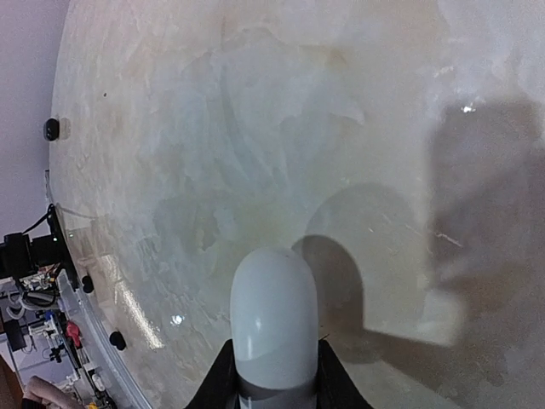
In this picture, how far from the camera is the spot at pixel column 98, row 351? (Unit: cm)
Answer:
about 49.3 centimetres
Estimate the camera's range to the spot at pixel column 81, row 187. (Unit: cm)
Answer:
about 30.9 centimetres
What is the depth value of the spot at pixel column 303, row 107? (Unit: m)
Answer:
about 0.099 metres
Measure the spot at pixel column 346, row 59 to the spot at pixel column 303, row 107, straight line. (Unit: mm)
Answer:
about 23 millimetres
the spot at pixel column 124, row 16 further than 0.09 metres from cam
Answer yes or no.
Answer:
yes
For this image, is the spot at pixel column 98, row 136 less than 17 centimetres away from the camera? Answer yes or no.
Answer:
no
